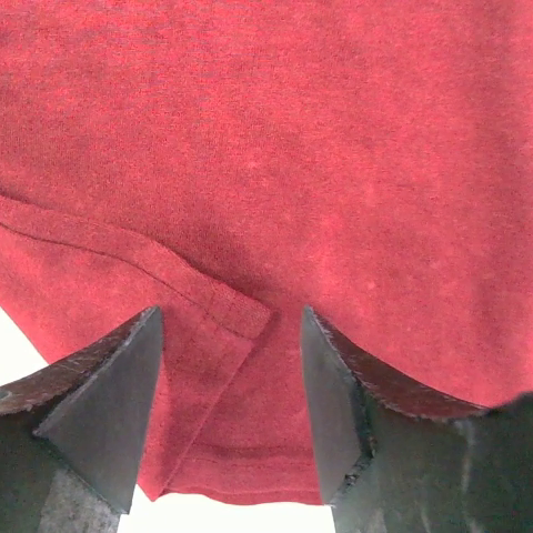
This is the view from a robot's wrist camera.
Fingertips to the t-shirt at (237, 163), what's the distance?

51 mm

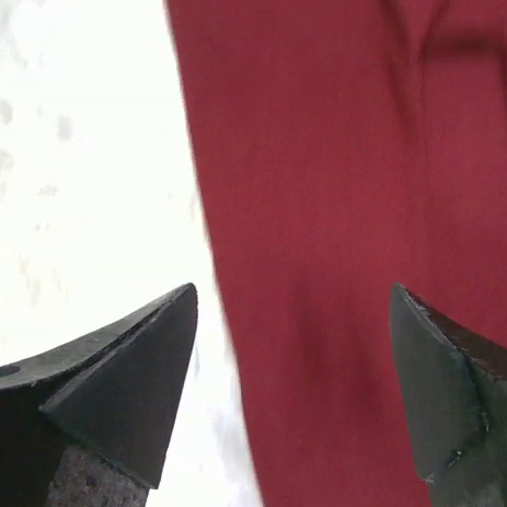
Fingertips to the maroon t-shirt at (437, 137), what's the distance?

137 mm

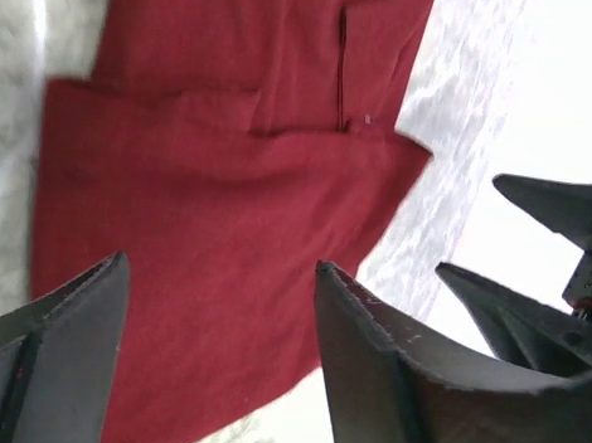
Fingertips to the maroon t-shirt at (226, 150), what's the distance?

104 mm

